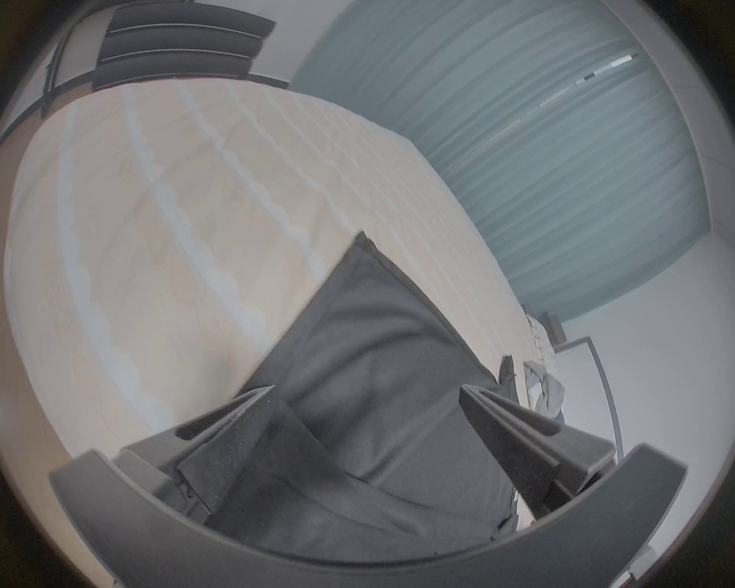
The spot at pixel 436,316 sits 26.3 centimetres from the camera.
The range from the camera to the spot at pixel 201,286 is 10.1 centimetres.
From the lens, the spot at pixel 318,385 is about 12.4 centimetres away.
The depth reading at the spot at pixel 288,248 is 15.7 centimetres.
